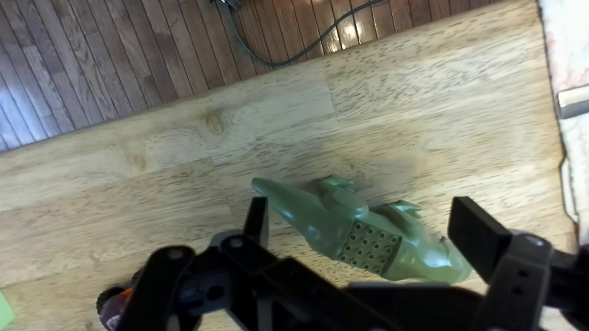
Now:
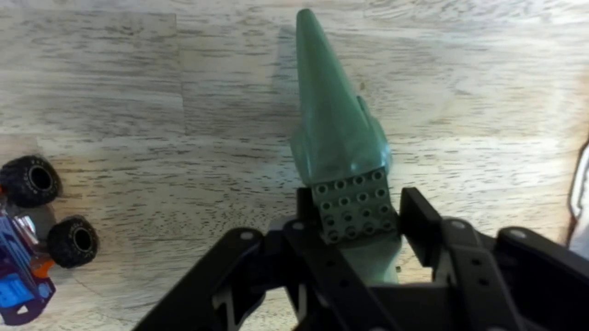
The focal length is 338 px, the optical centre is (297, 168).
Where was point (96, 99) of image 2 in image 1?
[176, 221]
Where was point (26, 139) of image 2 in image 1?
[141, 255]
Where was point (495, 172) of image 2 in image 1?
[485, 201]
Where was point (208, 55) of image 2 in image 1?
[238, 175]
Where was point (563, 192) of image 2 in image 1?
[556, 204]
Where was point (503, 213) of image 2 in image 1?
hidden
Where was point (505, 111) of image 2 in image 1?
[476, 154]
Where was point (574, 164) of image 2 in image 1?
[558, 179]
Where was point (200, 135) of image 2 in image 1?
hidden
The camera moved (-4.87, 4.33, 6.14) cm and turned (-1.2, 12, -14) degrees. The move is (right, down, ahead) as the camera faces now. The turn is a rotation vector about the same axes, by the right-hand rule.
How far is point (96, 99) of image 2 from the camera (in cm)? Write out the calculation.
In image 1: (176, 221)
Lens distortion: small
Without the rotation = (176, 221) rotated by (1.2, -12, 14) degrees = (79, 176)
Disparity in y = 176 - 99 = 77 px
Pixels from centre = 176 - 168 = 8 px
Depth = (focal length × move down - pixels from centre × move ahead) / disparity = (338 × 4.33 - 8 × 6.14) / 77 = (1463.54 - 49.12) / 77 = 1414.42 / 77 = 18.4 cm
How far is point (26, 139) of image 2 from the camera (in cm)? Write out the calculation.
In image 1: (141, 255)
Lens distortion: small
Without the rotation = (141, 255) rotated by (1.2, -12, 14) degrees = (27, 204)
Disparity in y = 204 - 139 = 65 px
Pixels from centre = 204 - 168 = 36 px
Depth = (focal length × move down - pixels from centre × move ahead) / disparity = (338 × 4.33 - 36 × 6.14) / 65 = (1463.54 - 221.04) / 65 = 1242.5 / 65 = 19.1 cm
